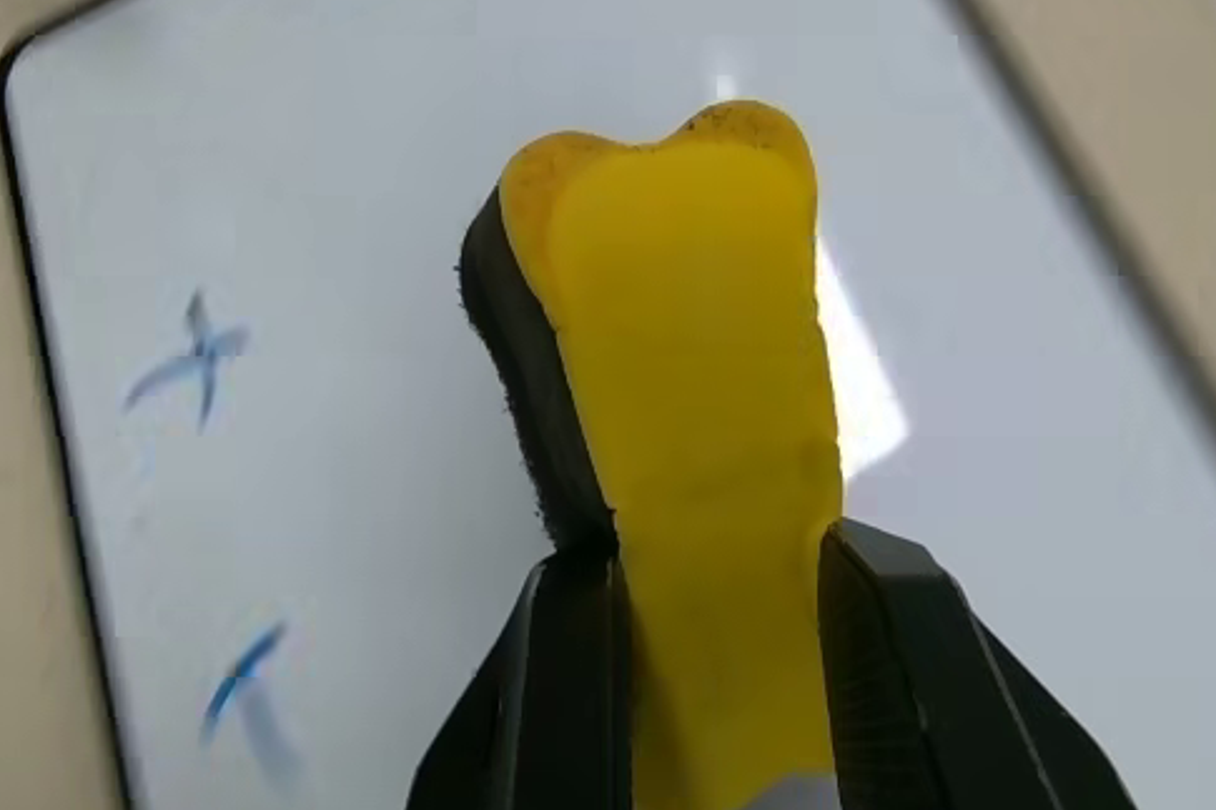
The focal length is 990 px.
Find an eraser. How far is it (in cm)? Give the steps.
Position in the image: (675, 505)
Edge pixels: (534, 479), (839, 453)
Apparent size = √((839 - 534)² + (479 - 453)²) = 306 px
True size ≈ 3.1 cm
Depth = focal length × true size / apparent size = 990 × 3.1 / 306 = 10.0 cm
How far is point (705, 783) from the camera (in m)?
0.10
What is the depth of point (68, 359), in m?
0.23
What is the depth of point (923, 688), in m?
0.07
